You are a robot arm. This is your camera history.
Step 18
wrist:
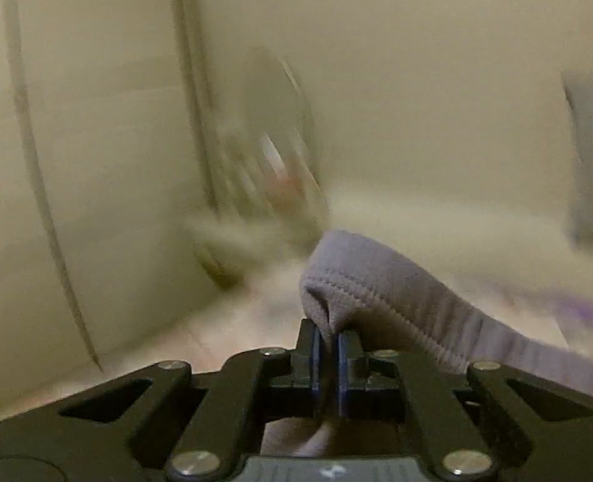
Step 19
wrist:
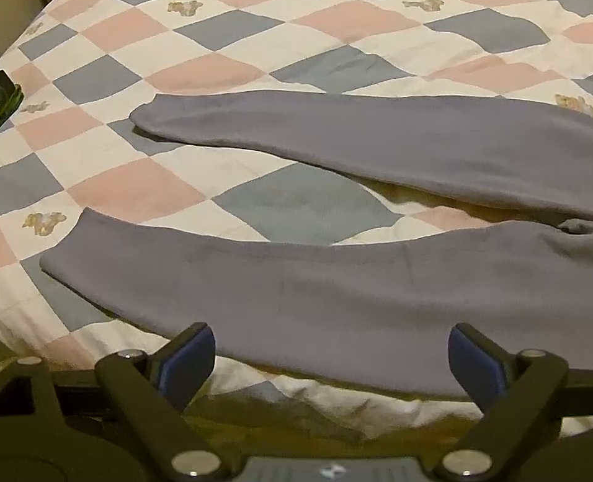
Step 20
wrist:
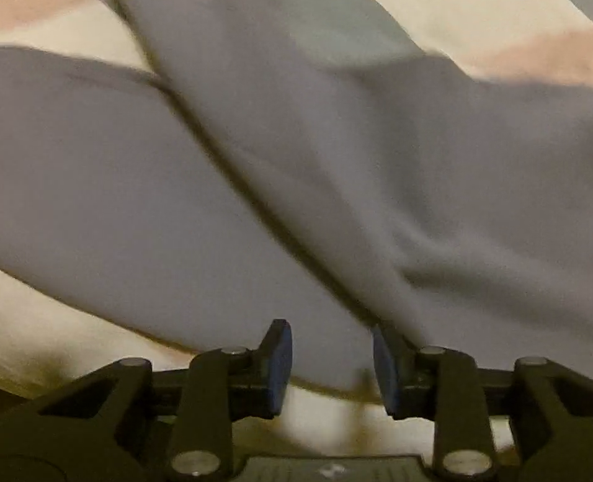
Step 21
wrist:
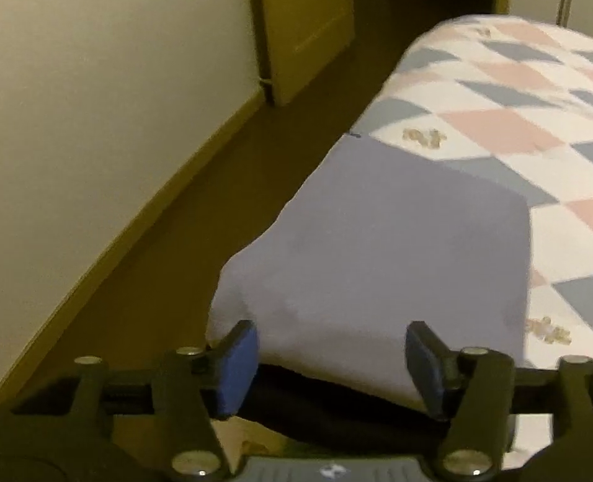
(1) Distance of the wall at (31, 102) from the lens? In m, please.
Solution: ~0.96 m.
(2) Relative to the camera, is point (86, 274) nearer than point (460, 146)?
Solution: No.
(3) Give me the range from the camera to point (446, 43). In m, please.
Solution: ~1.02 m.
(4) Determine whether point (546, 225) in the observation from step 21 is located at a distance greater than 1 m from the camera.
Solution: No.
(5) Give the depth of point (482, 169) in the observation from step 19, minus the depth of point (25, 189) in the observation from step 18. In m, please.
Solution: -1.12 m.
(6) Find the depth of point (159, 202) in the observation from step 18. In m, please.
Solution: ~2.03 m.
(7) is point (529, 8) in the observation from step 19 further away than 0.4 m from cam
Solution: Yes.
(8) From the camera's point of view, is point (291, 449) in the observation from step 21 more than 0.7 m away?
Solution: No.
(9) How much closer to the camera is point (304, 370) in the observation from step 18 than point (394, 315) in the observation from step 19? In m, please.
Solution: 0.33 m.
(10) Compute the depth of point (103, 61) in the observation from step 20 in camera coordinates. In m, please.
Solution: ~0.24 m.
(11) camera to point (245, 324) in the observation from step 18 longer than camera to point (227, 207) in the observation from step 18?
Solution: No.
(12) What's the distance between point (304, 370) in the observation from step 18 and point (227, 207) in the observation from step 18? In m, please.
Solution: ~1.96 m.
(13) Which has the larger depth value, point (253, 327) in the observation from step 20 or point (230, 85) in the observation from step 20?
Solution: Point (230, 85) in the observation from step 20.
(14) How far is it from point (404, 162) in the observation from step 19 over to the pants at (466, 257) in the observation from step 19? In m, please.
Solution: ~0.15 m.
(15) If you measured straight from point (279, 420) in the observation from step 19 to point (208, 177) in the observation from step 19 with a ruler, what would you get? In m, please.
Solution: ~0.31 m.
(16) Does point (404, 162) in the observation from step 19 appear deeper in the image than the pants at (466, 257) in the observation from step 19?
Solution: Yes.
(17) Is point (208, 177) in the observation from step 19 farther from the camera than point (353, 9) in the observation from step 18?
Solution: No.
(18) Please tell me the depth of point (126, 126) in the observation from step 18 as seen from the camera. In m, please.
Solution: ~1.89 m.
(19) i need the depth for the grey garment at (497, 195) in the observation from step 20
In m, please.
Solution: ~0.22 m.
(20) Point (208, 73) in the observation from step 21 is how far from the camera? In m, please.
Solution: ~1.55 m.
